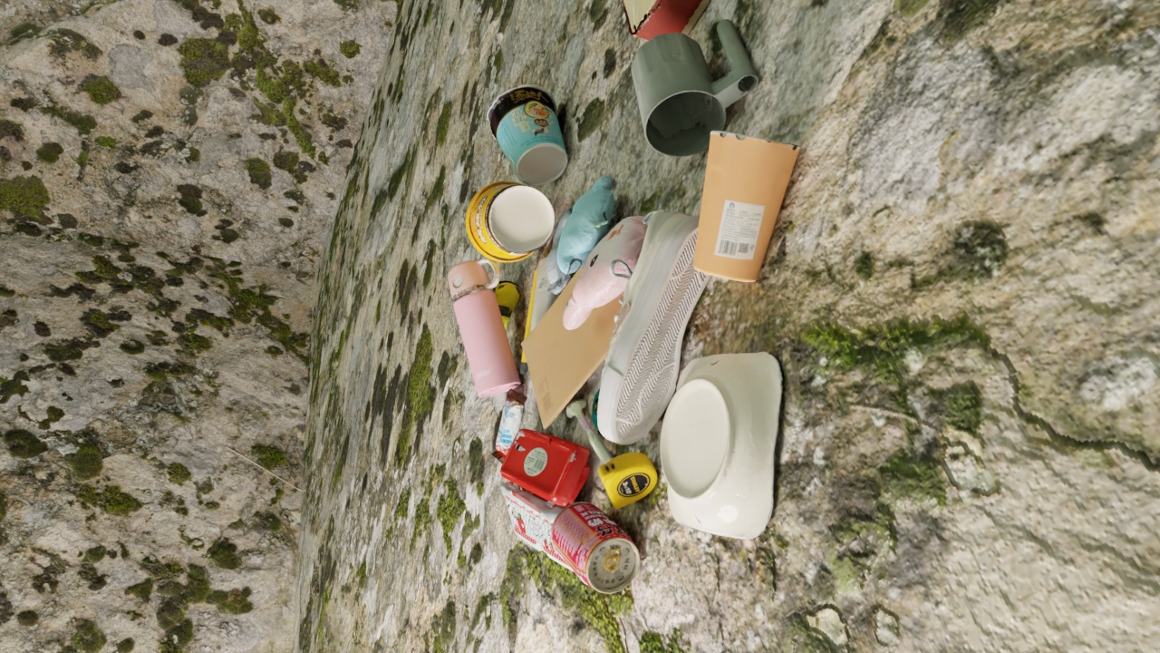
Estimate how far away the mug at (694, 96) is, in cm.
85.1
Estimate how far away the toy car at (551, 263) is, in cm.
111.7
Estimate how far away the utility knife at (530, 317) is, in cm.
119.7
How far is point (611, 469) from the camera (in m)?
0.94
